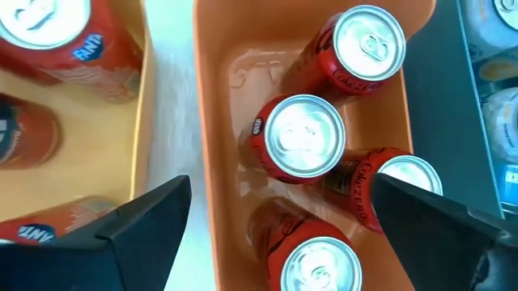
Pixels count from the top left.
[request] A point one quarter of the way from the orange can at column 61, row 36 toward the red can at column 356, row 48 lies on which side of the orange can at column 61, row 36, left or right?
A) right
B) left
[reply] A
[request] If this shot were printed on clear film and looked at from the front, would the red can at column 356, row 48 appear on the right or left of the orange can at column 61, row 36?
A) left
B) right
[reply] B
